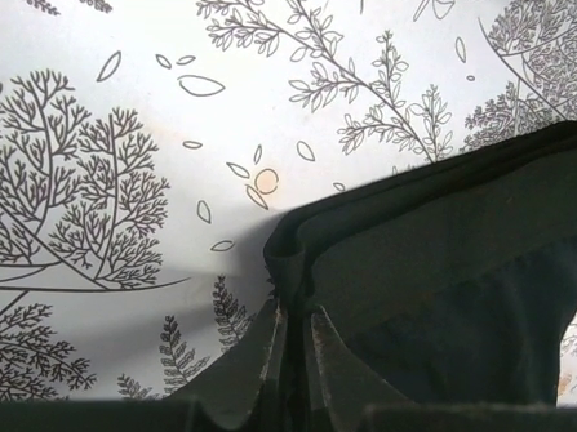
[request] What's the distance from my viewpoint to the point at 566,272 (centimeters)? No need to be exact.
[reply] ~22 cm
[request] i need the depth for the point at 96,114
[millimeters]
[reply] ~111 mm
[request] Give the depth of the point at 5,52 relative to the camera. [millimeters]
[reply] ~99 mm
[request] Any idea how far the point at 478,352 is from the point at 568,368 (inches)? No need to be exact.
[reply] ~6 in
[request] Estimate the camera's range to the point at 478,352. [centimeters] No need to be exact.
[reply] ~22 cm
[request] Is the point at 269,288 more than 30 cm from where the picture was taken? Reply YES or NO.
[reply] NO
